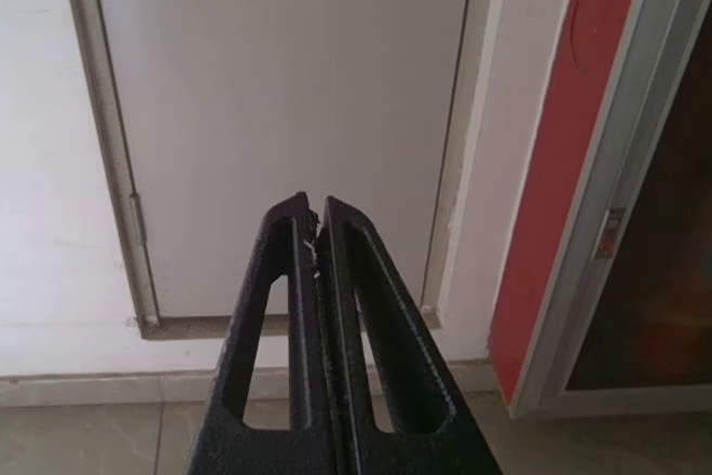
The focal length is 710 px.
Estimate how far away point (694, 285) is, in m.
1.01
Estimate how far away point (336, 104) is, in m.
1.06
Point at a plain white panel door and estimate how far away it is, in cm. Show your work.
Pixel: (273, 70)
Edge pixels: (115, 85), (453, 85)
Size in pixels = 453 - 115 = 338 px
Real size ≈ 50.0 cm
Distance = focal length × real size / size in pixels = 710 × 50.0 / 338 = 105.0 cm
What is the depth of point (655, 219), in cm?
92.9
